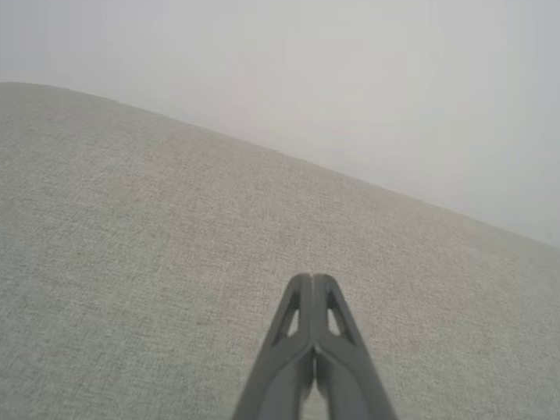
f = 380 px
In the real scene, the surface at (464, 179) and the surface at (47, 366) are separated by 679 mm, point to point.
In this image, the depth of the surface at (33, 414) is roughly 168 mm.
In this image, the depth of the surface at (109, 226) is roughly 276 mm.
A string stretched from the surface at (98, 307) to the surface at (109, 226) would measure 74 mm.
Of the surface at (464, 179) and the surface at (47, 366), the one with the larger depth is the surface at (464, 179).
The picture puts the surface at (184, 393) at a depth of 191 mm.
